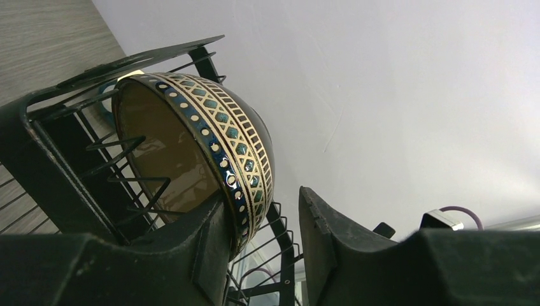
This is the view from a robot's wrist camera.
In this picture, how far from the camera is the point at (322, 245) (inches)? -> 2.9
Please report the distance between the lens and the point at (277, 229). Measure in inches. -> 13.4
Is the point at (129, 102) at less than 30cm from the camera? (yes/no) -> yes
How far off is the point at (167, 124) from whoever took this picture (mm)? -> 169
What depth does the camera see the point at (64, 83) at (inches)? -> 3.9
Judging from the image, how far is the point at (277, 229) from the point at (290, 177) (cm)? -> 39.4
